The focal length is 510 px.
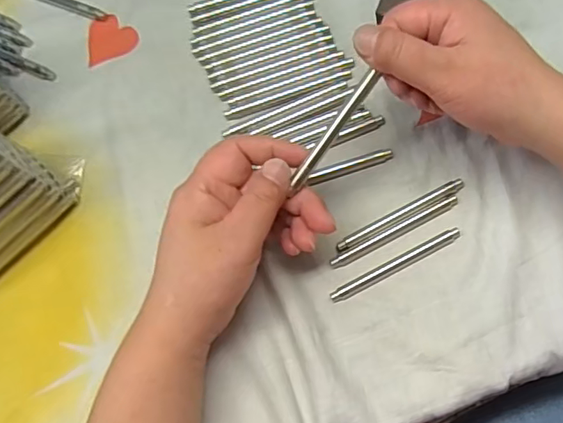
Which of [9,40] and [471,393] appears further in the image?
[9,40]

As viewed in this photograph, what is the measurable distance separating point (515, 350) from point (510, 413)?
0.18m

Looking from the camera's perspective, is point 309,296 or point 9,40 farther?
point 9,40

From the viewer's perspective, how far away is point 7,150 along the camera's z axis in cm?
35.0

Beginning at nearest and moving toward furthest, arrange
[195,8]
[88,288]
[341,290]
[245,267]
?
[245,267]
[341,290]
[88,288]
[195,8]

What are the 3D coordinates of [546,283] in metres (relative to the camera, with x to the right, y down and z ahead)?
(0.170, 0.045, 0.300)

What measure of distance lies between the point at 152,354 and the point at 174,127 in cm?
17.5

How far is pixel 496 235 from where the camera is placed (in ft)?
1.04

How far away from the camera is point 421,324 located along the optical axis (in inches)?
12.16

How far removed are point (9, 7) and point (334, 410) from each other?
39.0 centimetres

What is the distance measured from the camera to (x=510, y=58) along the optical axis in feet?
0.84

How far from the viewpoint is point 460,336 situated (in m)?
0.30

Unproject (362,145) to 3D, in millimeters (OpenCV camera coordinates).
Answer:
(58, -45, 359)

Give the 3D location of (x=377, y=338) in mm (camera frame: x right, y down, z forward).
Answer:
(61, 80, 315)

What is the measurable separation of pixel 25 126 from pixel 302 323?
252 millimetres

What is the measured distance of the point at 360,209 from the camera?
1.133 ft

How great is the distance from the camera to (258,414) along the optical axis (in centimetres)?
31.9

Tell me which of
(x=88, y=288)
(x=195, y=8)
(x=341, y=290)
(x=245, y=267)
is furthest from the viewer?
(x=195, y=8)

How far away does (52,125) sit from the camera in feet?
1.40

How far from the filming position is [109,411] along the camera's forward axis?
11.21 inches

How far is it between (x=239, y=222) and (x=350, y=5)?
21.2 centimetres

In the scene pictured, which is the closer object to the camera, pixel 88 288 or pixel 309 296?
pixel 309 296

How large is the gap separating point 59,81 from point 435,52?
0.29m
